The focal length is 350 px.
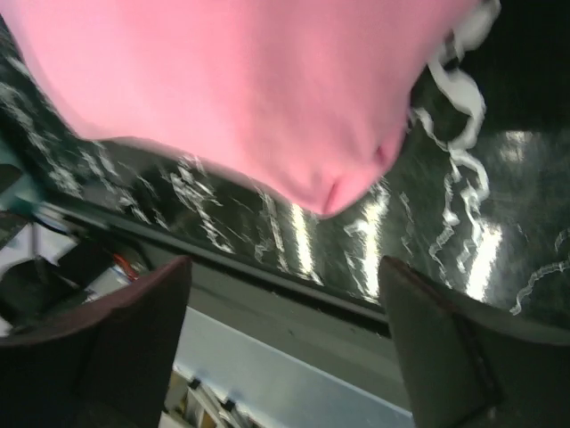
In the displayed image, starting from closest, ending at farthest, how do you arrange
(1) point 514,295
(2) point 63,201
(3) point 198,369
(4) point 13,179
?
(1) point 514,295
(4) point 13,179
(2) point 63,201
(3) point 198,369

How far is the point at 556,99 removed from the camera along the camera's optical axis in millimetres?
136

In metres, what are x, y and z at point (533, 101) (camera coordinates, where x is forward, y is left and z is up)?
(0.140, -0.100, 0.047)

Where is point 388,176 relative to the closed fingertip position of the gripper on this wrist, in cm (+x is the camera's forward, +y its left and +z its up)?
(5.0, -5.9, 4.3)

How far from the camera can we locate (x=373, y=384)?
367 mm

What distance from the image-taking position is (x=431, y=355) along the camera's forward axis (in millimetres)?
97

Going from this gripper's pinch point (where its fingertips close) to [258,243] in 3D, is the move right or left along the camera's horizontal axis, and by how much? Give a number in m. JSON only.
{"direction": "left", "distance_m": 0.025}

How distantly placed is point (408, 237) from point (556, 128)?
0.322 feet

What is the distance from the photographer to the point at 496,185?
0.170m

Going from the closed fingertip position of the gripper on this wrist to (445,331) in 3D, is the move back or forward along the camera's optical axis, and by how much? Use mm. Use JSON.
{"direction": "back", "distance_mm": 61}

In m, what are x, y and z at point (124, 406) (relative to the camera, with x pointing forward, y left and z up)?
(0.089, 0.042, -0.049)

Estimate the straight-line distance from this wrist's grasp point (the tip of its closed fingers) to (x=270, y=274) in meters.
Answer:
0.196

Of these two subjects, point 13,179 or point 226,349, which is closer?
point 13,179

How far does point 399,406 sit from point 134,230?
1.238ft

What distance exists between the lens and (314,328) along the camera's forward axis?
35.7cm

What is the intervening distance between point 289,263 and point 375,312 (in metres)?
0.084

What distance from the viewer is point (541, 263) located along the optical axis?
0.183 metres

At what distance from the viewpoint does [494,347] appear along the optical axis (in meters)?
0.067

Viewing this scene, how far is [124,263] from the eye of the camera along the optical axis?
526 mm

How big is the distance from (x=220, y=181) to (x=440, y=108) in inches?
7.08

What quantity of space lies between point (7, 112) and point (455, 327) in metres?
0.545

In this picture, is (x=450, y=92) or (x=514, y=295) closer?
(x=450, y=92)

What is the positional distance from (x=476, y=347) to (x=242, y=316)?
0.388 metres

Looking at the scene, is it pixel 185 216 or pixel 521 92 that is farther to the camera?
pixel 185 216

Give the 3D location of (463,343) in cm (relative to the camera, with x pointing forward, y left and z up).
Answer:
(7.9, -4.0, -2.9)

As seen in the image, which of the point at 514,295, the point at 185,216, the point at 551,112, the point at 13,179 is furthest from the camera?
the point at 13,179

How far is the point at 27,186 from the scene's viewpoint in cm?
50.3
